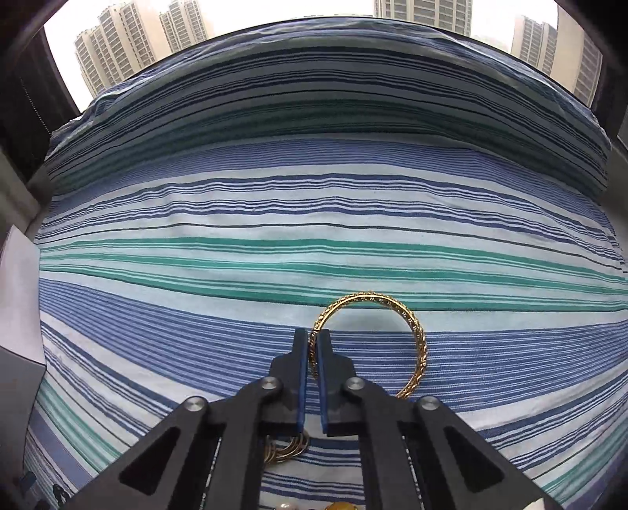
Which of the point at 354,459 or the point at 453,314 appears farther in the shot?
the point at 453,314

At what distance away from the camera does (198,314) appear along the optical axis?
150 mm

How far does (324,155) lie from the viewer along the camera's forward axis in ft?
0.69

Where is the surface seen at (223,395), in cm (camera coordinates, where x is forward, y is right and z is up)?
(12.4, -5.2, -7.4)

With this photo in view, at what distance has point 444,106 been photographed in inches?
7.28

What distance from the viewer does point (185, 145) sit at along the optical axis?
260mm

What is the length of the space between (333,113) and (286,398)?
26.3cm

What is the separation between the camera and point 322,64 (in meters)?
0.18

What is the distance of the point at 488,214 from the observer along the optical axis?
159mm

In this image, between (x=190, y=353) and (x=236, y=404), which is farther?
(x=190, y=353)

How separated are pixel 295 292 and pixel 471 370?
4.75 inches

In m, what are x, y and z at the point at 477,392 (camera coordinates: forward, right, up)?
(0.104, 0.098, -0.072)

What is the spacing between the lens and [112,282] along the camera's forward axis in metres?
0.17

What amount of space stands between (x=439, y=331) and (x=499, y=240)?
96mm

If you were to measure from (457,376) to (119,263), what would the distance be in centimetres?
29.3

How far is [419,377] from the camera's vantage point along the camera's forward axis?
0.11 m

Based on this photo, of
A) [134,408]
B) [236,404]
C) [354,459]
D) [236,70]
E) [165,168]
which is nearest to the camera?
[236,404]
